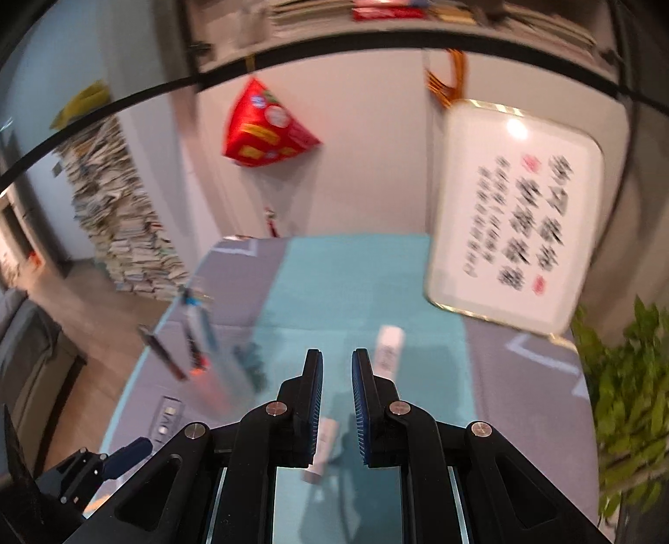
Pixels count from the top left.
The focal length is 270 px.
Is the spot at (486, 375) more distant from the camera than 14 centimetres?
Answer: Yes.
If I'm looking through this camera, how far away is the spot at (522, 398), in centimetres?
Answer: 20.0
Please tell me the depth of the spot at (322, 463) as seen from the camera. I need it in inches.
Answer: 7.4
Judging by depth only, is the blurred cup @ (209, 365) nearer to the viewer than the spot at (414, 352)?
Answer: Yes.
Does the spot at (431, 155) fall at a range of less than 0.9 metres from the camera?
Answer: Yes.
